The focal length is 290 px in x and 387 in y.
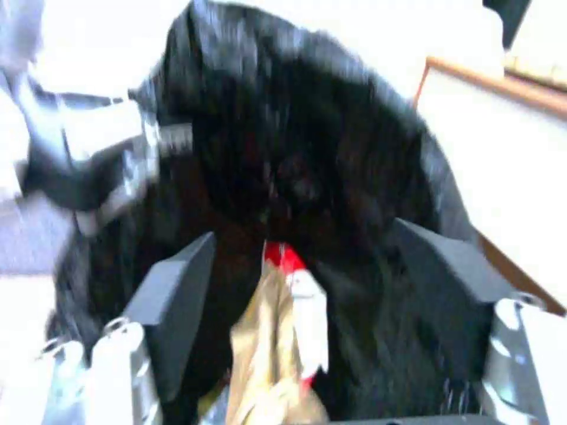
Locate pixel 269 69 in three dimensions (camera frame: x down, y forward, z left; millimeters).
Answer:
(-85, 233, 12)

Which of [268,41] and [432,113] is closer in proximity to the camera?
[268,41]

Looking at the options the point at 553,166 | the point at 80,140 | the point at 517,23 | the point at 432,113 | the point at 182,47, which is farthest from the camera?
the point at 517,23

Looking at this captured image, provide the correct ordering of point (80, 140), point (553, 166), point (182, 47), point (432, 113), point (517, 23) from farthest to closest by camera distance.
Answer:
point (517, 23) > point (432, 113) > point (553, 166) > point (182, 47) > point (80, 140)

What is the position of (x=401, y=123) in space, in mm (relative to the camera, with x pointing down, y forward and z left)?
(-45, 203, -82)

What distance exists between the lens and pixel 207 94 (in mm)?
227

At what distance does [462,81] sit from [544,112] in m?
0.135

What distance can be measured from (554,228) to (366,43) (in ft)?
1.389

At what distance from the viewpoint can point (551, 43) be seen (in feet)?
2.161

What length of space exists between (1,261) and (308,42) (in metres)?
0.636

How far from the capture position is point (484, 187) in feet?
1.473

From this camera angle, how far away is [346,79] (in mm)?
218

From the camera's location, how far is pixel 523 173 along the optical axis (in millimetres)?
396

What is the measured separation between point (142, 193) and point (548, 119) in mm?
476

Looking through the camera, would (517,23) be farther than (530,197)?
Yes

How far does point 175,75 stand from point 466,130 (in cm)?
46.8

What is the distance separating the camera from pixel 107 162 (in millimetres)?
193

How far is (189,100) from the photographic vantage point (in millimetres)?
224

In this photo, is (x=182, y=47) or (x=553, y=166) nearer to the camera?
(x=182, y=47)

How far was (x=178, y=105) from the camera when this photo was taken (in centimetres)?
22.1

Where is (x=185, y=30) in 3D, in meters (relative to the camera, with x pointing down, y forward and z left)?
(-0.096, 0.206, 0.070)

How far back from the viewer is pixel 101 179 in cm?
19.4

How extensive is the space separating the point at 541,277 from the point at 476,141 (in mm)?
173
